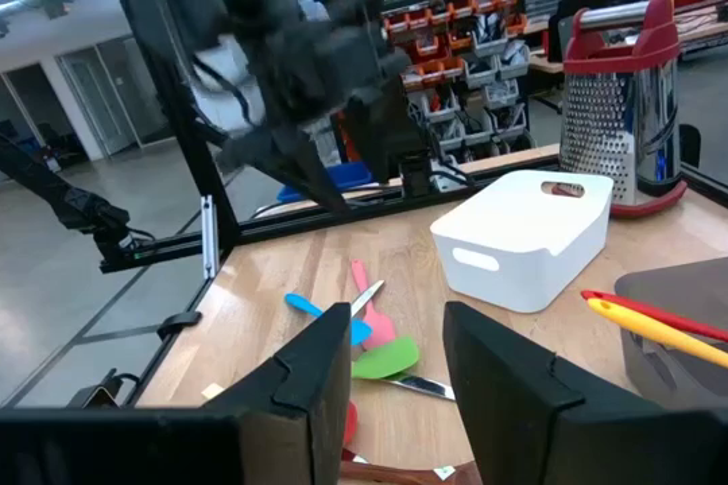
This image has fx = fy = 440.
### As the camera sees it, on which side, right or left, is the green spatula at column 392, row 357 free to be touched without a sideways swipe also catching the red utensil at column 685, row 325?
left

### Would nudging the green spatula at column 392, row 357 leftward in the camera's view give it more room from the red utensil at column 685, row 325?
yes

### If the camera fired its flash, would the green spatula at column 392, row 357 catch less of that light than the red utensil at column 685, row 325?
yes

